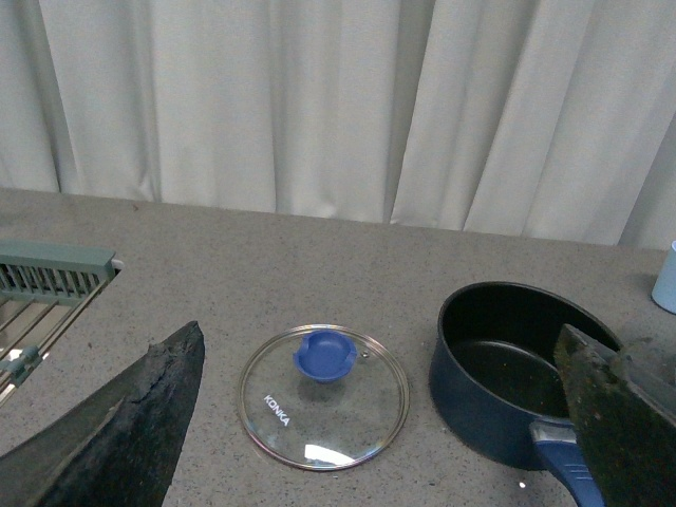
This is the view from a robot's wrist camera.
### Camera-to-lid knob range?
Looks like 40.3 centimeters.

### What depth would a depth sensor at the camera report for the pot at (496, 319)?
Its depth is about 47.3 centimeters.

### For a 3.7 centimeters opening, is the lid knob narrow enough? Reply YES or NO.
NO

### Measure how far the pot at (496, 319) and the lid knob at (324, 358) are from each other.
My estimate is 20.5 centimeters.

